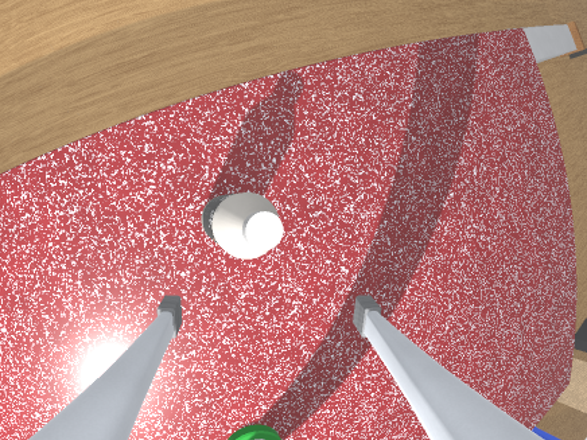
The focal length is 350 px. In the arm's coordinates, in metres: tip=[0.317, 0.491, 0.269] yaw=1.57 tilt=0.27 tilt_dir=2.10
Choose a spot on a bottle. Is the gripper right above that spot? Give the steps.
Bottle: at (232, 221)
Where the gripper would land: (204, 242)
Error right in the image: about 0.007 m
Error up in the image: about 0.035 m
Image right, in the arm's axes = (cos(yaw), sin(yaw)) = (cos(1.57), sin(1.57)) = (0.001, 1.000)
Image up, in the arm's axes = (-sin(yaw), cos(yaw)) = (-1.000, 0.001)
Move = error right * image right + error up * image up = 0.007 * (0.001, 1.000) + 0.035 * (-1.000, 0.001) = (-0.035, 0.007) m
Target = tip + move = (0.317, 0.491) + (-0.035, 0.007) = (0.282, 0.498) m
Distance to move = sqrt((-0.035)^2 + 0.007^2) = 0.036 m
Lined up (within 0.02 m)? 0.036 >= 0.02, so no
